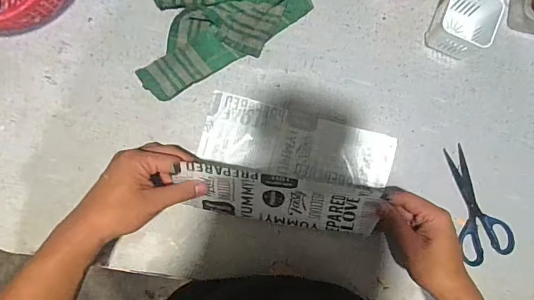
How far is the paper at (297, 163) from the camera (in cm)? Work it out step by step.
Edges: (179, 166), (378, 219)
Real size: about 26.9 cm
Size in the image = sqrt((378 - 179)^2 + (219 - 166)^2) = 206 px
Focal length: about 400 px
Depth = focal length * real size / size in the image = 400 * 26.9 / 206 = 52.2 cm
